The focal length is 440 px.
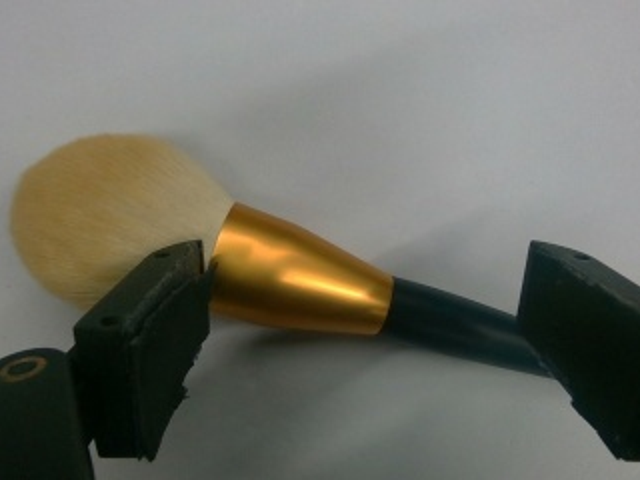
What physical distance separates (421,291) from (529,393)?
2.34 inches

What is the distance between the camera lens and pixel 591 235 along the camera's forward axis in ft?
0.468

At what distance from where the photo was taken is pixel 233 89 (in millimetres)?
147

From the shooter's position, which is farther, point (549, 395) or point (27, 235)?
point (549, 395)

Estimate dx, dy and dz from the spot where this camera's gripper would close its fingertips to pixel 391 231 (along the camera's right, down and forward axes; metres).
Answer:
(0.012, -0.010, 0.026)

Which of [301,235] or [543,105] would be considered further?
[543,105]

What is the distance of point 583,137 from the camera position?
0.150 metres

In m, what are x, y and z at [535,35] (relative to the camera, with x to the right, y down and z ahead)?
(0.080, -0.076, 0.158)

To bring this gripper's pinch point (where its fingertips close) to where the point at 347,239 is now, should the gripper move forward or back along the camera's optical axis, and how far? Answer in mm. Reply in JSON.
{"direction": "forward", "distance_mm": 24}

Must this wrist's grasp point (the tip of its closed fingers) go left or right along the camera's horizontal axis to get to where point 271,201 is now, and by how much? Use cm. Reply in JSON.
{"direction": "left", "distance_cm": 2.7}

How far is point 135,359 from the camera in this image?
63 millimetres

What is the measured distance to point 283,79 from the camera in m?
0.149

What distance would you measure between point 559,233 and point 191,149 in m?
0.124

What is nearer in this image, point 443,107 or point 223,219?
point 223,219

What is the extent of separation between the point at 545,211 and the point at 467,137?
0.118 ft

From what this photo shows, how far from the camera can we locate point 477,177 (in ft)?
0.475

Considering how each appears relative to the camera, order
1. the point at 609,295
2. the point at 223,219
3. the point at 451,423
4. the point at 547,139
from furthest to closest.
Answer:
the point at 547,139
the point at 451,423
the point at 223,219
the point at 609,295

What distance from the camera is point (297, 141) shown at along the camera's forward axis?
0.144 metres

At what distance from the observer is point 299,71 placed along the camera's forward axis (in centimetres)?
15.0

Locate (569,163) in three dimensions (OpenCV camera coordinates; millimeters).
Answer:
(86, -27, 148)

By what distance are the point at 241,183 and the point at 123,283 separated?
70mm

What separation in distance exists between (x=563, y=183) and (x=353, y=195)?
0.072 metres

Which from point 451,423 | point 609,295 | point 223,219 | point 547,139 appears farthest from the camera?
point 547,139

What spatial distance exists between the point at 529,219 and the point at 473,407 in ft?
0.207

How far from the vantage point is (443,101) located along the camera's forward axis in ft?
0.493

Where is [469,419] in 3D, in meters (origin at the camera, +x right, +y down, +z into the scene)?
(0.044, 0.053, 0.128)

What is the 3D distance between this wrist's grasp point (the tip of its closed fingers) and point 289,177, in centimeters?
4.5
